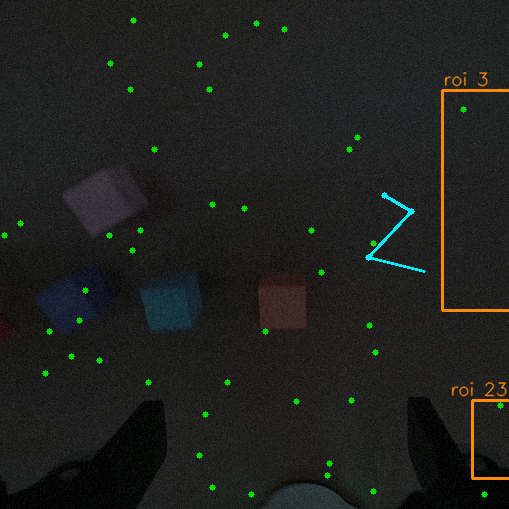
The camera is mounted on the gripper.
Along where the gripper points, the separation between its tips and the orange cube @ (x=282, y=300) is 37 centimetres.
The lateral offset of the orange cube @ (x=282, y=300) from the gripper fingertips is 3 centimetres left.
